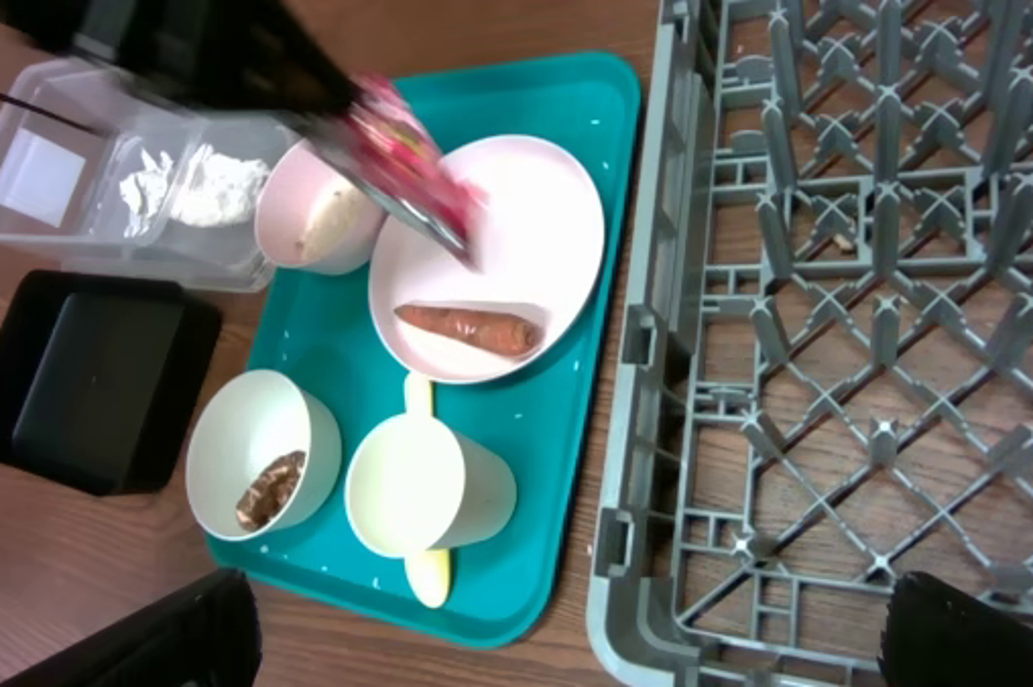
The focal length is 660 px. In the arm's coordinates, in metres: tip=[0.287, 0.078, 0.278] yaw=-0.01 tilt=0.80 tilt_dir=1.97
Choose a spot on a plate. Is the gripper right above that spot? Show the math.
Plate: pixel (537, 236)
Where the gripper would land: (771, 575)
Error right in the picture ~ -0.143 m
Error up in the picture ~ 0.226 m
Picture right, in the arm's axes = (cos(yaw), sin(yaw)) = (cos(-0.01), sin(-0.01)) = (1.000, -0.010)
Picture up, in the arm's axes = (-sin(yaw), cos(yaw)) = (0.010, 1.000)
Move = error right * picture right + error up * picture up = -0.143 * (1.000, -0.010) + 0.226 * (0.010, 1.000) = (-0.141, 0.227) m
Goal = tip + move = (0.287, 0.078) + (-0.141, 0.227) = (0.146, 0.305) m
Distance to move = sqrt((-0.141)**2 + 0.227**2) = 0.267 m
Lined up (within 0.02 m)? 0.267 >= 0.02, so no
